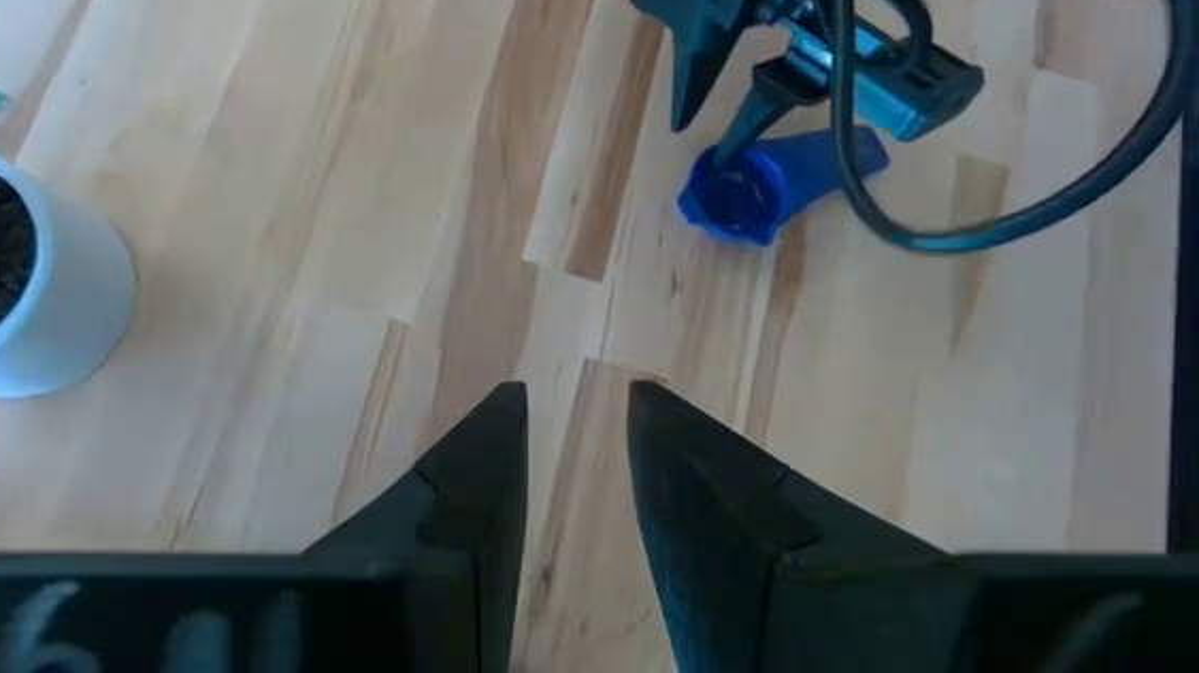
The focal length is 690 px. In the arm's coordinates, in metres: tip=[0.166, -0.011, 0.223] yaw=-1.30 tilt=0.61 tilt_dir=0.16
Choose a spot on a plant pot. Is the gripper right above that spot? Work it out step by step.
Plant pot: pixel (45, 346)
Where the gripper would land: (510, 459)
Offset right in the image ≈ -0.199 m
Offset up in the image ≈ 0.045 m
Image right, in the arm's axes = (cos(yaw), sin(yaw)) = (cos(-1.30), sin(-1.30)) = (0.267, -0.964)
Image up, in the arm's axes = (-sin(yaw), cos(yaw)) = (0.964, 0.267)
Move = offset right × image right + offset up × image up = -0.199 × (0.267, -0.964) + 0.045 × (0.964, 0.267) = (-0.010, 0.204) m
New position = tip + move = (0.166, -0.011) + (-0.010, 0.204) = (0.156, 0.193) m
Length of the move = √((-0.010)² + 0.204²) = 0.204 m
Lined up (within 0.02 m)? 0.204 ≥ 0.02, so no
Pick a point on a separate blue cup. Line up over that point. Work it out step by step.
Separate blue cup: pixel (752, 190)
Where the gripper would land: (510, 459)
Offset right in the image ≈ 0.128 m
Offset up in the image ≈ 0.138 m
Image right, in the arm's axes = (cos(yaw), sin(yaw)) = (cos(-1.30), sin(-1.30)) = (0.267, -0.964)
Image up, in the arm's axes = (-sin(yaw), cos(yaw)) = (0.964, 0.267)
Move = offset right × image right + offset up × image up = 0.128 × (0.267, -0.964) + 0.138 × (0.964, 0.267) = (0.167, -0.087) m
New position = tip + move = (0.166, -0.011) + (0.167, -0.087) = (0.333, -0.098) m
Length of the move = √(0.167² + (-0.087)²) = 0.188 m
Lined up before moving (within 0.02 m)? 0.188 ≥ 0.02, so no
